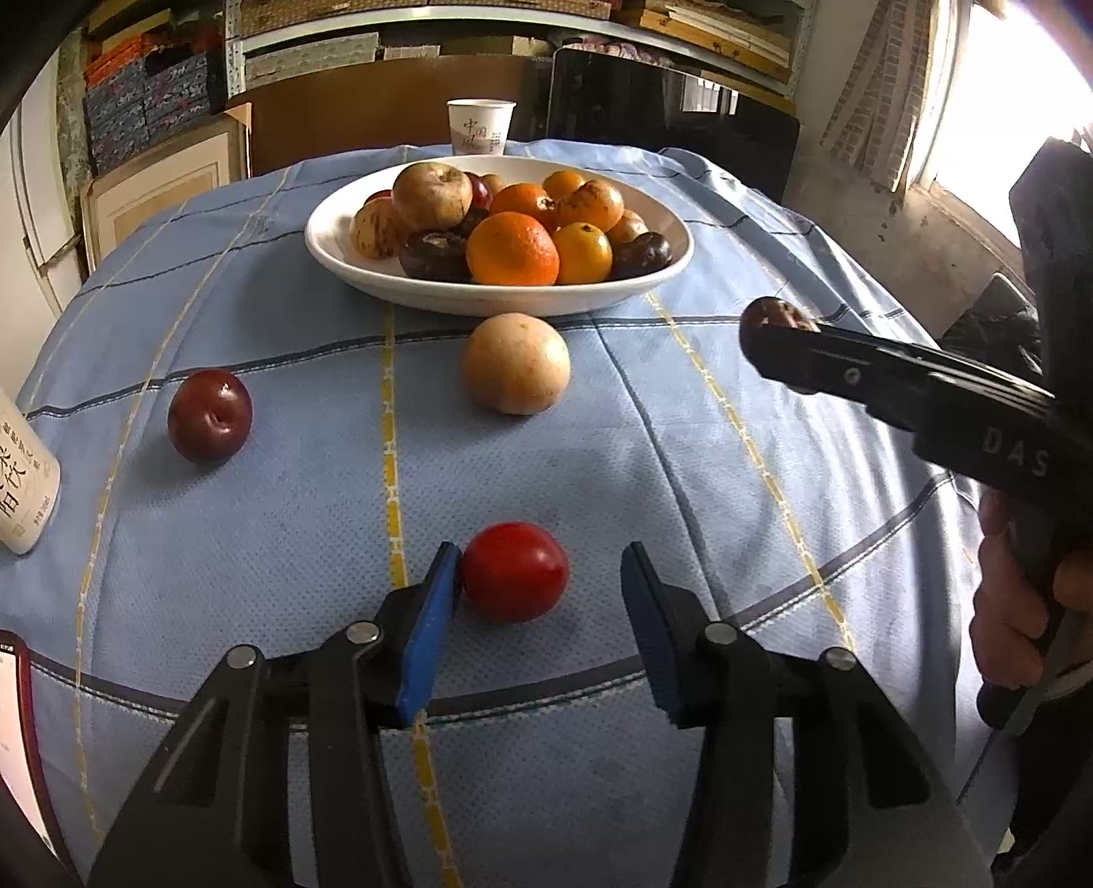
Prompt: A caption banner slides in from one edge of the photo. From which edge, top or bottom, must it come to cover the tan round fruit at pixel (514, 356) before the red tomato at pixel (514, 565)? Return JSON.
Response: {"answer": "top"}

Prompt: From the camera's view, is the claim 'the red tomato at pixel (514, 565) is not right of the dark red fruit at pixel (210, 414)' mistaken? Return JSON.
Response: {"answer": "yes"}

Prompt: Sweeping your eyes left to right across the picture, which one do you see second, the dark red fruit at pixel (210, 414) or the red tomato at pixel (514, 565)? Return JSON.
Response: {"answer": "the red tomato"}

